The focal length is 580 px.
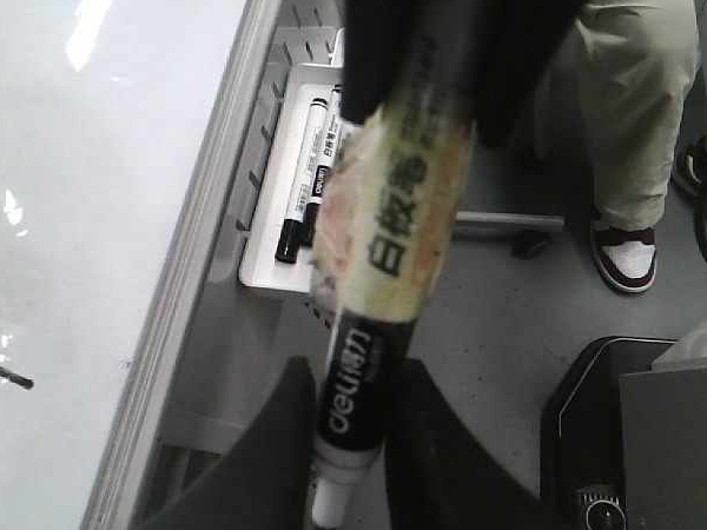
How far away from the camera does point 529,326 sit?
1.059m

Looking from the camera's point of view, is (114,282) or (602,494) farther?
(602,494)

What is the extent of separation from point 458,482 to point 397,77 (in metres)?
0.057

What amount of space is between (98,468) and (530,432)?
0.874m

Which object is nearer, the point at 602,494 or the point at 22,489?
the point at 22,489

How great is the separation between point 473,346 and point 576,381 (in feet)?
0.656

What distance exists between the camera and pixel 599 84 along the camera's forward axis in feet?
2.651

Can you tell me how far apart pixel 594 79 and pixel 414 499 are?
0.848 meters

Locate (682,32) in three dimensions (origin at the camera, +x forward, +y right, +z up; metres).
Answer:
(0.719, 0.412, 0.291)

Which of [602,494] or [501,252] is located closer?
[602,494]

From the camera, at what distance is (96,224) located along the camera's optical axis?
9.62 inches

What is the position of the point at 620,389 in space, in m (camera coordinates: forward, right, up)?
(0.785, 0.354, -0.164)

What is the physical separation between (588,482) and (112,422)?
737 mm

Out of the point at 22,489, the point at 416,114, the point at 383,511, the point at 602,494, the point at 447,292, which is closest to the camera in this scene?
the point at 416,114

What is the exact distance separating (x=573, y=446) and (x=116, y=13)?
2.674ft

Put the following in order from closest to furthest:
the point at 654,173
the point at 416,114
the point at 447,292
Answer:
the point at 416,114 < the point at 654,173 < the point at 447,292

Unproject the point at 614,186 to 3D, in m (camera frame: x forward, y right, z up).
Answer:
(0.949, 0.426, 0.128)

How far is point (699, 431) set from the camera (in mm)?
603

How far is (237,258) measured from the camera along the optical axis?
1.348ft

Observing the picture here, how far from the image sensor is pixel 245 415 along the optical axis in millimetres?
440

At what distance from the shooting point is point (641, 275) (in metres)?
1.024

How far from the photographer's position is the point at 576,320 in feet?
3.440

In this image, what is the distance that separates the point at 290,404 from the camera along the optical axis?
9.3cm
